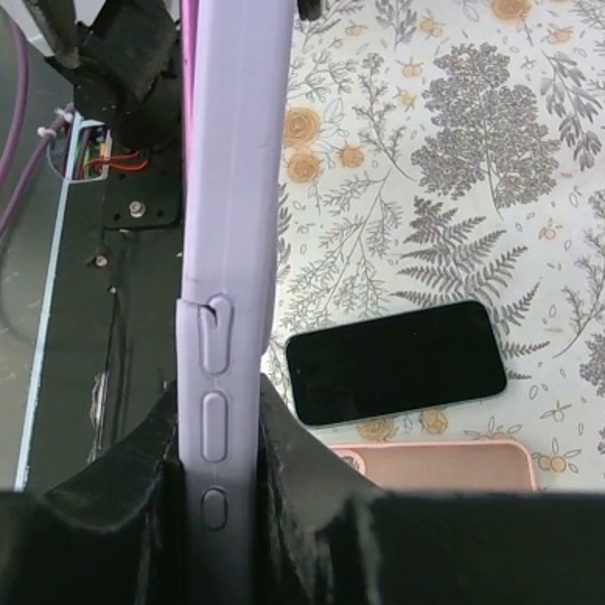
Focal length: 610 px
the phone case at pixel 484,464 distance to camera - 40 cm
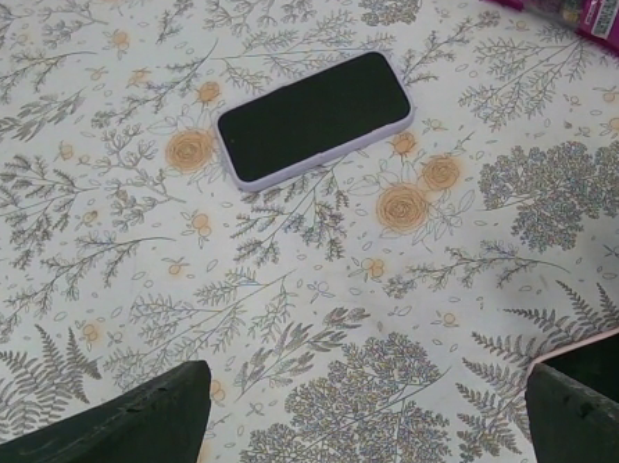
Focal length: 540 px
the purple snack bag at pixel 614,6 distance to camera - 40 cm
